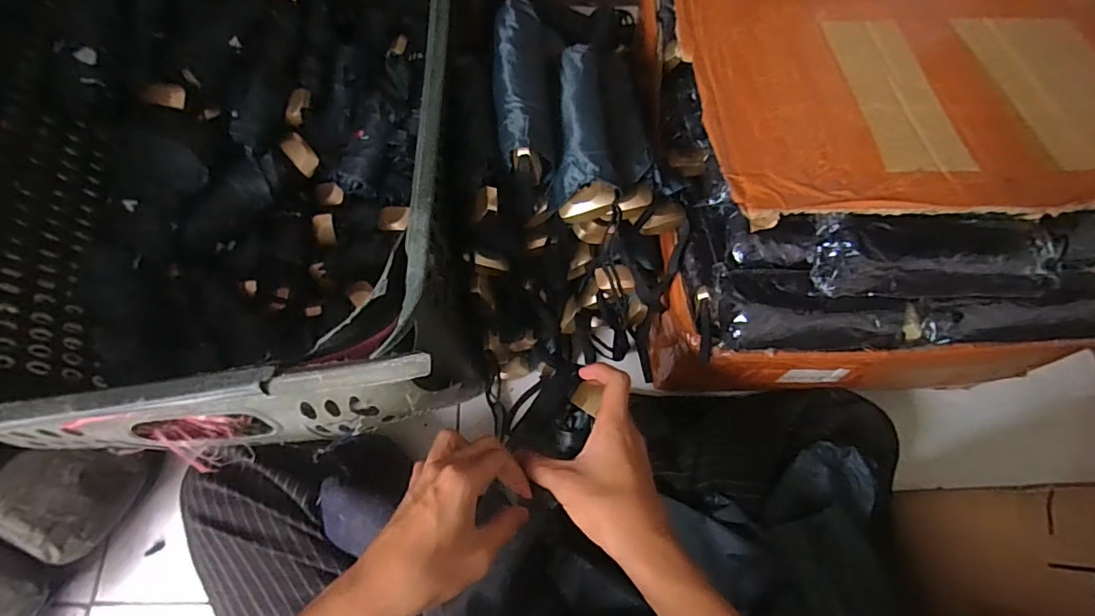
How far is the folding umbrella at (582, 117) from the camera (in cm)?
45.9
